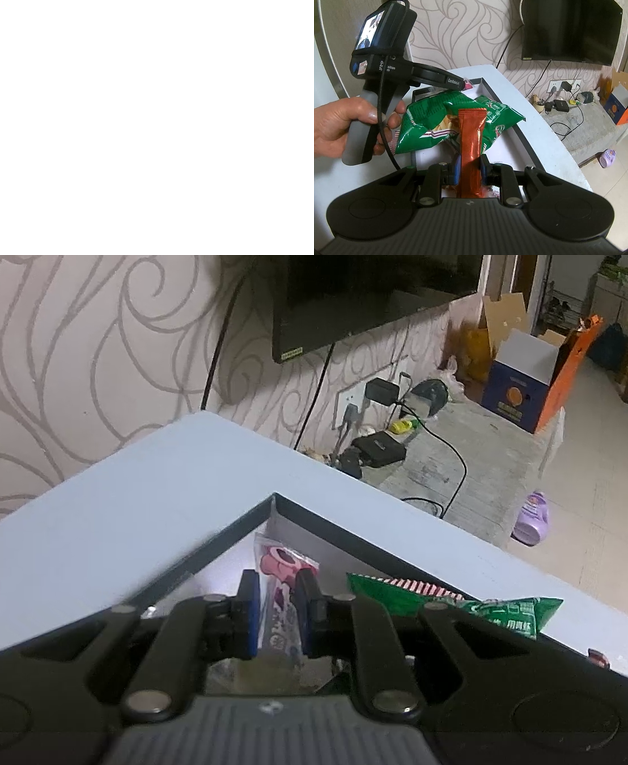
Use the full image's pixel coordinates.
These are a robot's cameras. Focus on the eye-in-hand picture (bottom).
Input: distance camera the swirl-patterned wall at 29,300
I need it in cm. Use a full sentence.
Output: The camera sees the swirl-patterned wall at 29,300 at a depth of 28.5 cm.
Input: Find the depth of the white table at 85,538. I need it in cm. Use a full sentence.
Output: From the lens, the white table at 85,538 is about 25.7 cm away.
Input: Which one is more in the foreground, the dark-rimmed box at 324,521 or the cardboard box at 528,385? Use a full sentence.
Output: Of the dark-rimmed box at 324,521 and the cardboard box at 528,385, the one in front from the camera's view is the dark-rimmed box.
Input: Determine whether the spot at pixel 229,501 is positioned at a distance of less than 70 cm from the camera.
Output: yes
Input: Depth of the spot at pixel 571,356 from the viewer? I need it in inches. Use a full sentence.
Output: From the viewpoint of this photo, the spot at pixel 571,356 is 40.1 in away.
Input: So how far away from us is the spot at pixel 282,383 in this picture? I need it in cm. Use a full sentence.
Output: The spot at pixel 282,383 is at a depth of 67.1 cm.
